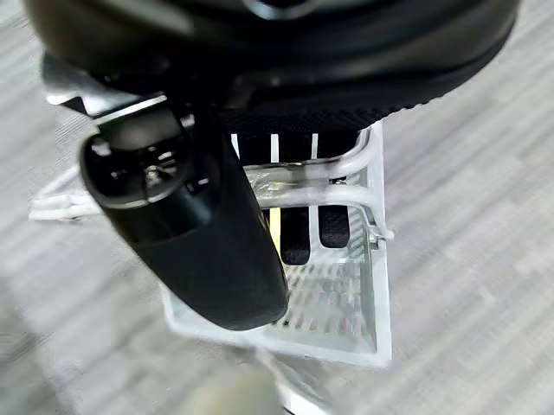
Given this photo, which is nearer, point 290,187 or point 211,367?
point 290,187

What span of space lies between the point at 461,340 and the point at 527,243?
0.876 ft

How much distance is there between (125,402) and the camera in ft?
1.837

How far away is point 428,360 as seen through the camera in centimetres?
55.0

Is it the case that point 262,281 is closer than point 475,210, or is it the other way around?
point 262,281

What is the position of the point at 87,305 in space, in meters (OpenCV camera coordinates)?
(-0.433, 0.211, 0.599)

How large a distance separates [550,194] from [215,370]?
2.825 ft

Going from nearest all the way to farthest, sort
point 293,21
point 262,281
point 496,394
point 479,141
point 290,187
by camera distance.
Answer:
point 293,21 < point 262,281 < point 290,187 < point 496,394 < point 479,141

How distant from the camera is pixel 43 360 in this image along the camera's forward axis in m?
0.582

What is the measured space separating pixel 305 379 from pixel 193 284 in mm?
596

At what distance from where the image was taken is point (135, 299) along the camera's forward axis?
0.597 m

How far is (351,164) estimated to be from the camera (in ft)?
0.310

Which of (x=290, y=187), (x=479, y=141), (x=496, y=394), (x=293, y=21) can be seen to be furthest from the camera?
(x=479, y=141)

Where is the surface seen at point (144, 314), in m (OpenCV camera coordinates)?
(-0.299, 0.227, 0.591)

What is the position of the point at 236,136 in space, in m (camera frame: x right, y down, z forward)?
(-0.016, -0.033, 0.109)

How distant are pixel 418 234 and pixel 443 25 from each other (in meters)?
0.630

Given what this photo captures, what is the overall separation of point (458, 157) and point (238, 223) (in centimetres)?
72.8

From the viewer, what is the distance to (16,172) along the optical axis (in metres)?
0.663

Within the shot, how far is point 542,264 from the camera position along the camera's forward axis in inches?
22.60

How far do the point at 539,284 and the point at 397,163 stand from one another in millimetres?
406

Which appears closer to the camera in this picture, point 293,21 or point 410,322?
point 293,21

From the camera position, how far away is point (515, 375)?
538 mm

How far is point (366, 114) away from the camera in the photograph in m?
0.064
